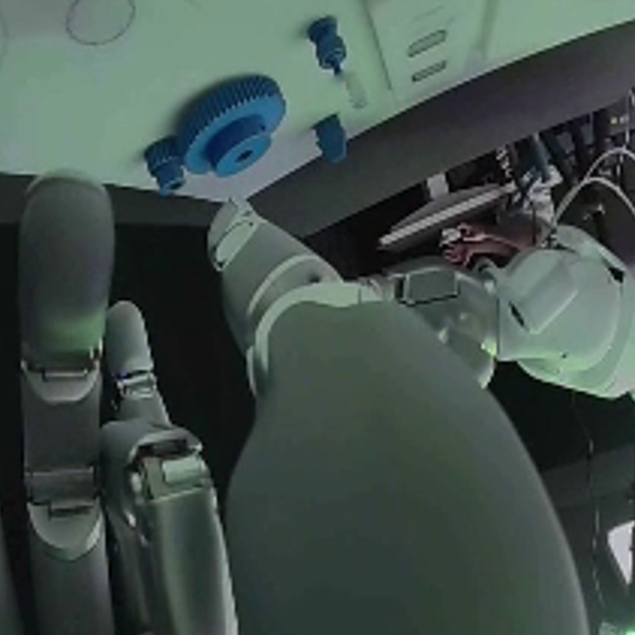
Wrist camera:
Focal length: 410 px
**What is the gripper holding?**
Nothing visible

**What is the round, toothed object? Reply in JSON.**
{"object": "gear"}

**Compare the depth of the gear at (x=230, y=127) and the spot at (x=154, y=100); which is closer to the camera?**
spot at (x=154, y=100)

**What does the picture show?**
A robot hand's fingers are seen close up near a pale surface with several blue plastic parts on it, with another robot arm and some cables in the background.

